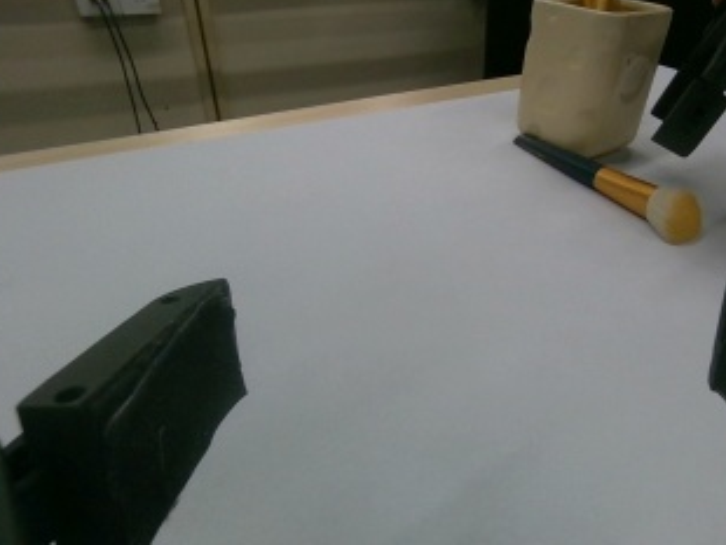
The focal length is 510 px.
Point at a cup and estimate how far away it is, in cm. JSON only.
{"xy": [593, 47], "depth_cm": 34.6}
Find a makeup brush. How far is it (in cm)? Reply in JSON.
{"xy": [666, 207], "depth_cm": 30.4}
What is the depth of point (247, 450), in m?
0.180
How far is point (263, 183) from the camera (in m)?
0.346
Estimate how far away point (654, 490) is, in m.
0.175
